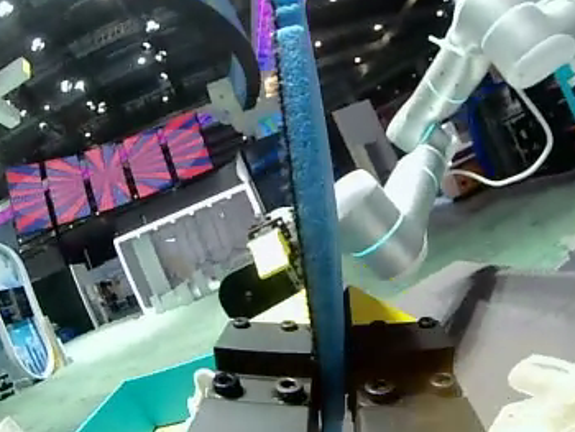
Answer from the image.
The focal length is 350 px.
[request] Find the depth of the spot at pixel (97, 147).
1) 181 cm 2) 343 cm 3) 652 cm 4) 1240 cm
[reply] 3) 652 cm
[request] Estimate the real-world distance between the spot at pixel (191, 156) and the spot at pixel (161, 224).
1) 147 cm 2) 295 cm
[reply] 1) 147 cm
[request] Verify: the spot at pixel (63, 74) has smaller depth from the camera than the spot at pixel (66, 153).
1) No 2) Yes
[reply] 2) Yes
[request] What's the depth to the spot at pixel (191, 156)?
1) 431 cm 2) 681 cm
[reply] 2) 681 cm
